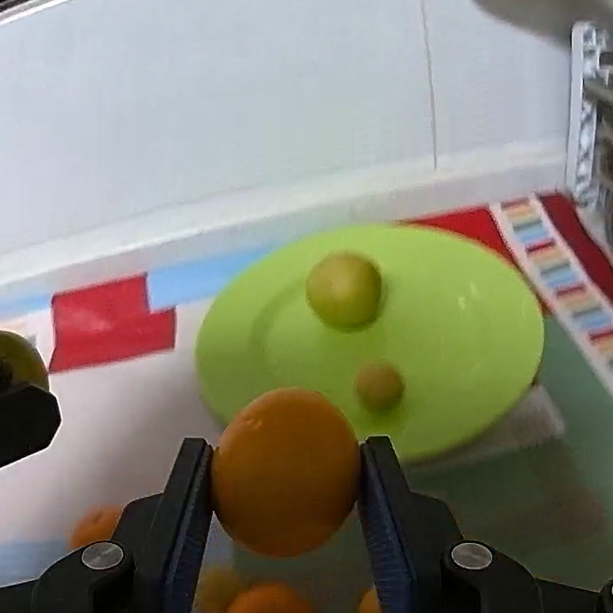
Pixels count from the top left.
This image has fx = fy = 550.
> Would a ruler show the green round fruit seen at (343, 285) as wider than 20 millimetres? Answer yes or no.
yes
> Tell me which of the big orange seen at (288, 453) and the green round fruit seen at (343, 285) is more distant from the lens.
the green round fruit
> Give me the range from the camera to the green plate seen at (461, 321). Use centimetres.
approx. 34.2 centimetres
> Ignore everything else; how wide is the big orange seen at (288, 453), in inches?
approx. 1.2 inches
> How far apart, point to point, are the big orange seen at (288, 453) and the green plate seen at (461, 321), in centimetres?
approx. 26.4 centimetres
